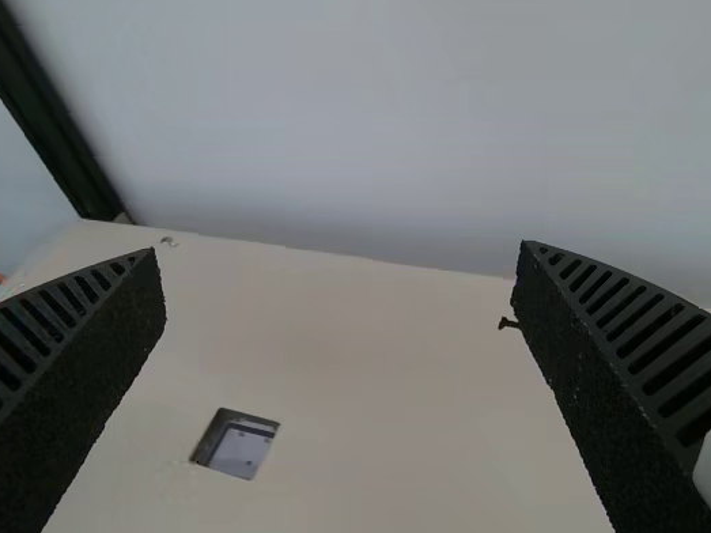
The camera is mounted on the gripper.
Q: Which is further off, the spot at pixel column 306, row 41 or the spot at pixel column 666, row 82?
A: the spot at pixel column 306, row 41
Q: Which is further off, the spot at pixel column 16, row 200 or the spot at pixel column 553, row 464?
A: the spot at pixel column 16, row 200
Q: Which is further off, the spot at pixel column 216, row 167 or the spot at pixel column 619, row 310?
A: the spot at pixel column 216, row 167
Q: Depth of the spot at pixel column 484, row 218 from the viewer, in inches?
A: 20.8 in
